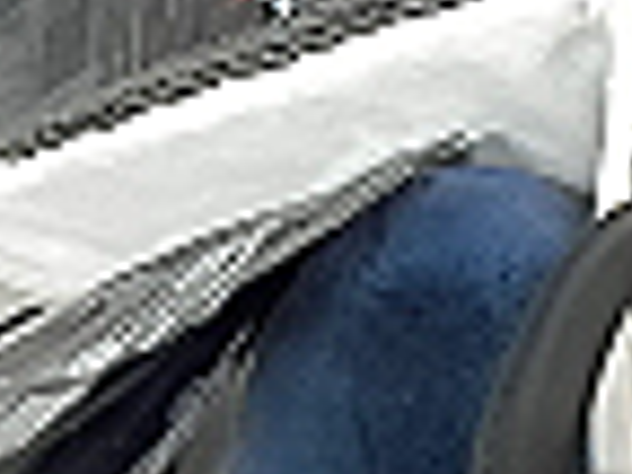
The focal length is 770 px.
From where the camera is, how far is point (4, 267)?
413 millimetres

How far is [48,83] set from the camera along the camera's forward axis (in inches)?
64.97

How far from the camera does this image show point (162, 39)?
4.680 feet

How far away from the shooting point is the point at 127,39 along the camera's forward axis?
1.498 m
